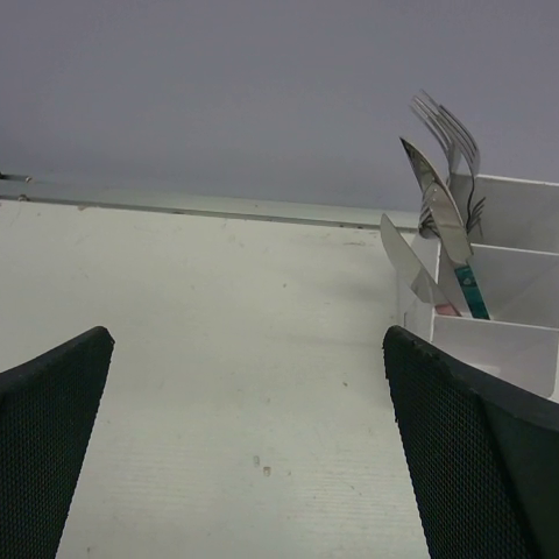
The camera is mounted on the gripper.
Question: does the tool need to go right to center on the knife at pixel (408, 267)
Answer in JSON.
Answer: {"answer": true}

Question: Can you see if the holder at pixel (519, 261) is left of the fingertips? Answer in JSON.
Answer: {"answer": false}

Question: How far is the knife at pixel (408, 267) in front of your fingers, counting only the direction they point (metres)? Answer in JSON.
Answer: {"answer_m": 0.117}

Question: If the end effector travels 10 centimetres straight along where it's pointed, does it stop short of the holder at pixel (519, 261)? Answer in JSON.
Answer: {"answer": true}

